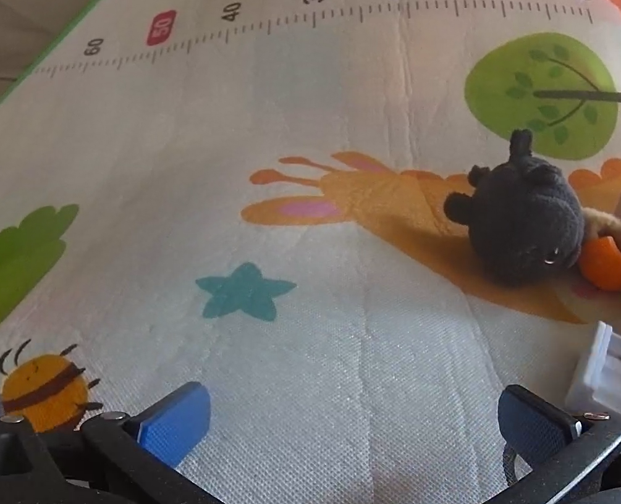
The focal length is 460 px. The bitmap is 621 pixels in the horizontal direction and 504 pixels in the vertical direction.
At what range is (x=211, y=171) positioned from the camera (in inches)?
13.71

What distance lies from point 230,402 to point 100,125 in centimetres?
41.2

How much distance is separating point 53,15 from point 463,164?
1153mm

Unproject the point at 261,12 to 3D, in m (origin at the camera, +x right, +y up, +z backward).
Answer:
(-0.059, 0.267, -0.467)

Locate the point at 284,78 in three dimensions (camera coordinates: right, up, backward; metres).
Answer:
(-0.029, 0.178, -0.452)

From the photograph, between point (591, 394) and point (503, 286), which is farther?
point (503, 286)

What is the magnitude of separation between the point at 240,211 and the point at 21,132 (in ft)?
1.18

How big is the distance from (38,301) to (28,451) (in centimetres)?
18.9

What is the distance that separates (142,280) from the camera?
0.22 m

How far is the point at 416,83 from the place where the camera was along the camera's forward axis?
424 mm

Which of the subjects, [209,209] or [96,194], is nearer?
[209,209]

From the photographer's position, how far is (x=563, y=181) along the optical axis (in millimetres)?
236

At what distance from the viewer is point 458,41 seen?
414mm

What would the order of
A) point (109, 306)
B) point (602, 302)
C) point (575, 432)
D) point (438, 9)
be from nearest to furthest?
point (575, 432) < point (109, 306) < point (602, 302) < point (438, 9)

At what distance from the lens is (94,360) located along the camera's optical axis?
0.17 metres

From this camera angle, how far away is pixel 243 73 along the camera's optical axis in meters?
0.46

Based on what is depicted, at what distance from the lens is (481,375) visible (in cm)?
18.7

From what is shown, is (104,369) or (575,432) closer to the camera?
(575,432)

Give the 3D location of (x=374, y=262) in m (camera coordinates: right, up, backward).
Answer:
(0.034, -0.006, -0.246)

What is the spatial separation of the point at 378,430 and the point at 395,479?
0.02 metres

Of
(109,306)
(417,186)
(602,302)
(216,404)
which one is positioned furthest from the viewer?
(417,186)

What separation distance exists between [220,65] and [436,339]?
39.3cm

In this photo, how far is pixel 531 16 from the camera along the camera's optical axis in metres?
0.40
